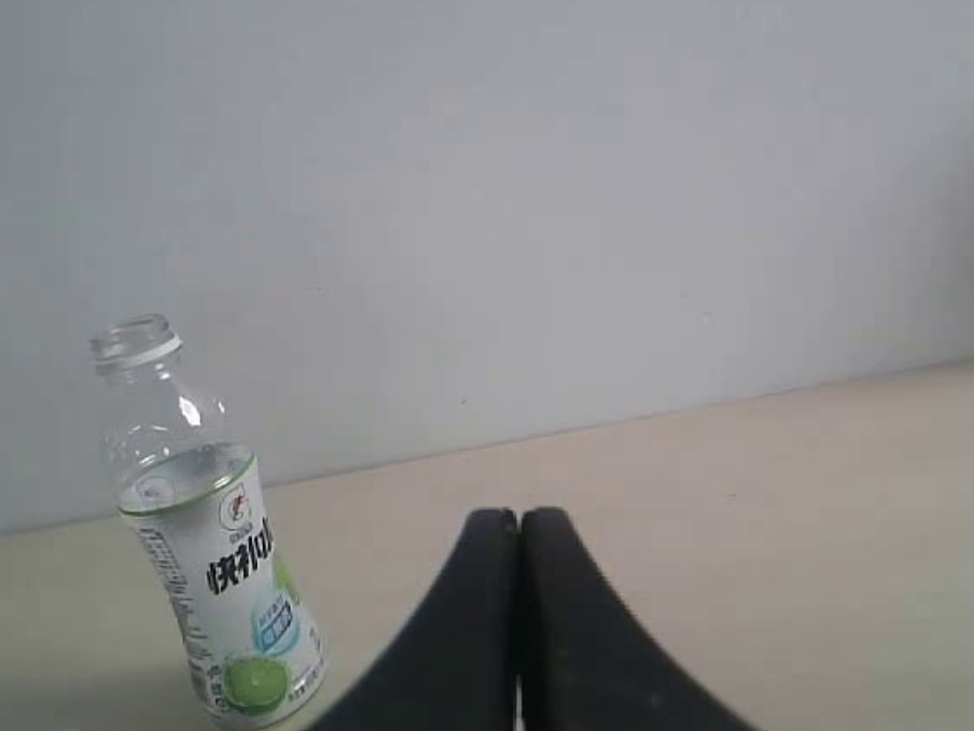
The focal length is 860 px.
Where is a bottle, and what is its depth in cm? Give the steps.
Position in the image: (186, 481)
Endpoints: (119, 323), (285, 716)
Apparent span = √((285 − 119)² + (716 − 323)²) = 427 px
Real span ≈ 22.7 cm
Depth = focal length × real span / apparent span = 860 × 22.7 / 427 = 45.7 cm
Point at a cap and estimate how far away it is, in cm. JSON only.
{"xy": [136, 342], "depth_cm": 42.7}
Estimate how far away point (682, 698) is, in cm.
6.9
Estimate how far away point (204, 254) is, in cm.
70.2
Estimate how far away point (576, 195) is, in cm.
67.1
